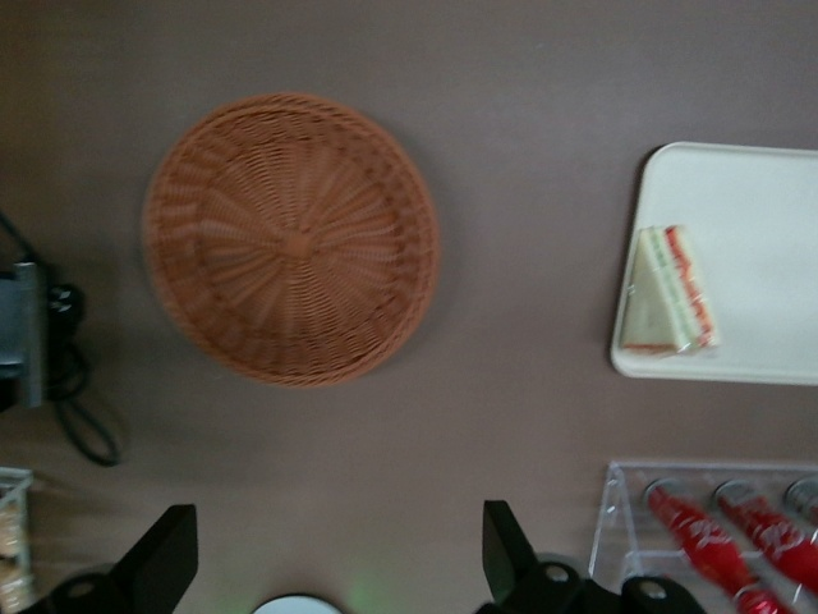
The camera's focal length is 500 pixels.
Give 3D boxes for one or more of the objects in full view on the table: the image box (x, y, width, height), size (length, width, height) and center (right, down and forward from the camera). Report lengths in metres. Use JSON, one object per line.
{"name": "brown wicker basket", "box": [144, 93, 296, 293], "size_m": [0.282, 0.282, 0.054], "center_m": [-0.115, -0.063, 0.521]}

